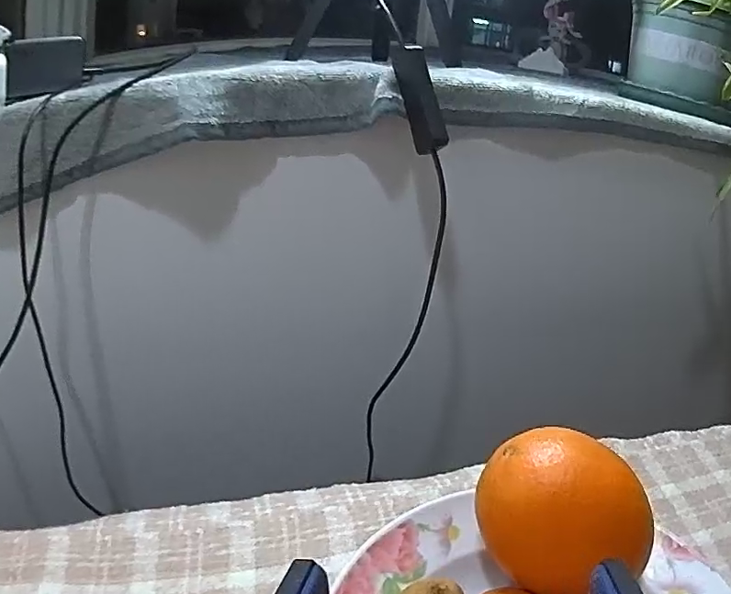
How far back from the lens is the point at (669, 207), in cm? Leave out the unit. 42.0
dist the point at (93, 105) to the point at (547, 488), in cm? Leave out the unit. 32.1
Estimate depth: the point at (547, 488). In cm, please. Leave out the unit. 18.0
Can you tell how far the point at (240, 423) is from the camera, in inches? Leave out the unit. 17.3
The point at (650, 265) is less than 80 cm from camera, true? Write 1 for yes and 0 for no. 1
